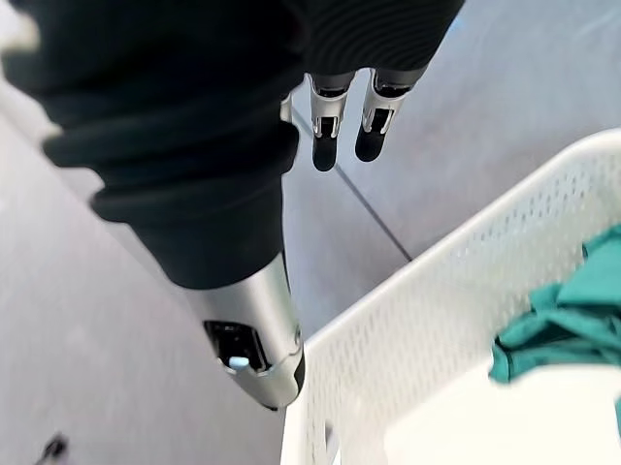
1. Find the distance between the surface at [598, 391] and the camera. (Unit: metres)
About 0.271m from the camera.
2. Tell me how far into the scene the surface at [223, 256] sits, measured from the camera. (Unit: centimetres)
Approximately 7.0cm.
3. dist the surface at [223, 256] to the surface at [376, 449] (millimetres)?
Approximately 380mm.
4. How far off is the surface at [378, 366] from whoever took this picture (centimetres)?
Looks like 35.2cm.
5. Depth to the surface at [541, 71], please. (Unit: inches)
The camera is 17.0in from the surface at [541, 71].
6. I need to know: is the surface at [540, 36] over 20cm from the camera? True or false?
true
